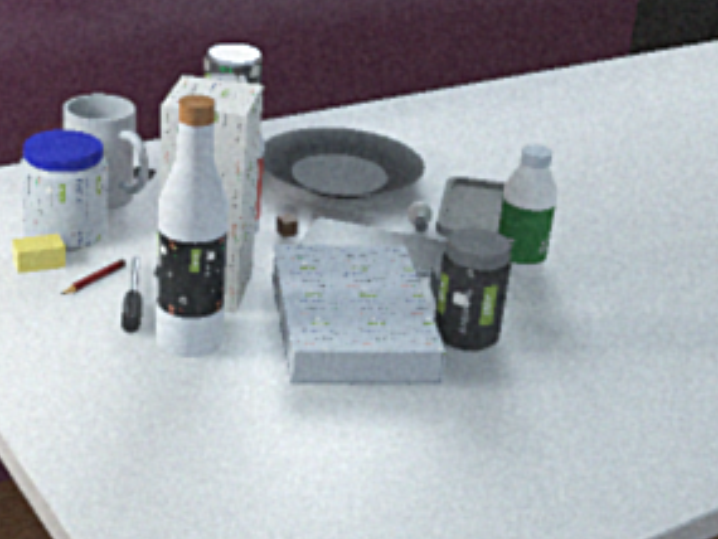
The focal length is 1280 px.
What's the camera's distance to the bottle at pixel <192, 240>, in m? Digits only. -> 1.07
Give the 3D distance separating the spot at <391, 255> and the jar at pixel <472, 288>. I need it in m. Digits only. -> 0.14
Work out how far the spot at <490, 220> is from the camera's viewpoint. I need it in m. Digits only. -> 1.41
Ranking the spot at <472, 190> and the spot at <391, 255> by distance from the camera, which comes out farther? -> spot at <472, 190>
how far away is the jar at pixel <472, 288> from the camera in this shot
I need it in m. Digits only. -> 1.14
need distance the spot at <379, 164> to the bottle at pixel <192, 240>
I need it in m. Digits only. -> 0.49
